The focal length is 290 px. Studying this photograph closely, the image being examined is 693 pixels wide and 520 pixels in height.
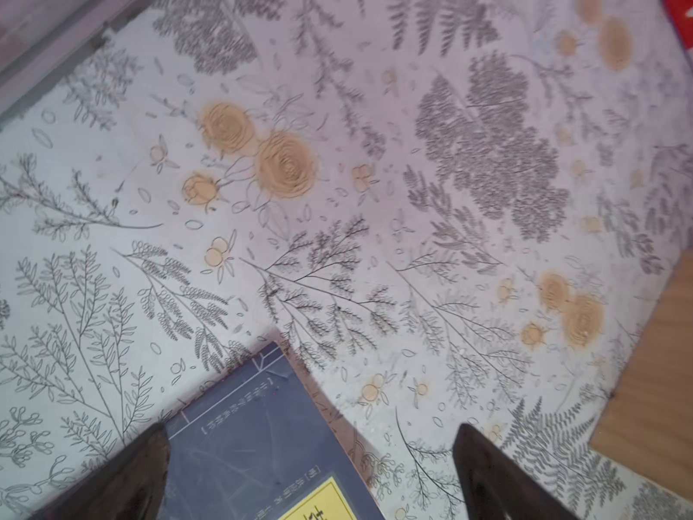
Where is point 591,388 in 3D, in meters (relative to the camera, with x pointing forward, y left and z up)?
(0.281, -0.215, -0.107)

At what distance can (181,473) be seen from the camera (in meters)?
0.157

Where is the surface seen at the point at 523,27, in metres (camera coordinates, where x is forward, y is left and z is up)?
(0.248, -0.135, 0.168)

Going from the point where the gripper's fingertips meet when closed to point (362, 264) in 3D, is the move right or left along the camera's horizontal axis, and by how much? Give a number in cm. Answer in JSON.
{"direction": "right", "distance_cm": 2.0}

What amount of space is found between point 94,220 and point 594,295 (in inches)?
15.06

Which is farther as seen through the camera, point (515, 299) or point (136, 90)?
point (515, 299)

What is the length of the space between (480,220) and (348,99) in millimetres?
130

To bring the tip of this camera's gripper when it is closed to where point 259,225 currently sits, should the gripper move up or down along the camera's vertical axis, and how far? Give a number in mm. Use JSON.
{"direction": "up", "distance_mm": 74}

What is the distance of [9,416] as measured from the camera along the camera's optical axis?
0.446 feet

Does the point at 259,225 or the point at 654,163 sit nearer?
the point at 259,225

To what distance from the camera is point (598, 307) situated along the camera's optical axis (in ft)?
0.922

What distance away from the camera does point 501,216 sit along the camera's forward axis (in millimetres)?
244

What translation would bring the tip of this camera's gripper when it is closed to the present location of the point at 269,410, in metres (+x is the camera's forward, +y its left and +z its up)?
(0.082, 0.038, -0.035)

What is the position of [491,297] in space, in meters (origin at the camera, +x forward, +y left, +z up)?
(0.242, -0.112, -0.028)

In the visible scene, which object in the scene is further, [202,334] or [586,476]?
[586,476]

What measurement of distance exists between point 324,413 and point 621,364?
0.281 meters

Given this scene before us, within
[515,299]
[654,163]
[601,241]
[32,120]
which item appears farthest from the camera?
[654,163]

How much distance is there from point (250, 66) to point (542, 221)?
0.809 feet

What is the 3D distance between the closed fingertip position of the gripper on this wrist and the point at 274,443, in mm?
105

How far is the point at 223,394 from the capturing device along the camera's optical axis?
0.545 ft

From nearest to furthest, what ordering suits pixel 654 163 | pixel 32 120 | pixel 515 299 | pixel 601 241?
pixel 32 120 < pixel 515 299 < pixel 601 241 < pixel 654 163

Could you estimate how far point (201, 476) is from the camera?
161 millimetres

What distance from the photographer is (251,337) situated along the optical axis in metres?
0.181

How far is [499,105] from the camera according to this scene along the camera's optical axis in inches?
9.53

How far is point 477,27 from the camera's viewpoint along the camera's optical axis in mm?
234

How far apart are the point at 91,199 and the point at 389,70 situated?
0.668 feet

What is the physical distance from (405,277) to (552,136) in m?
0.168
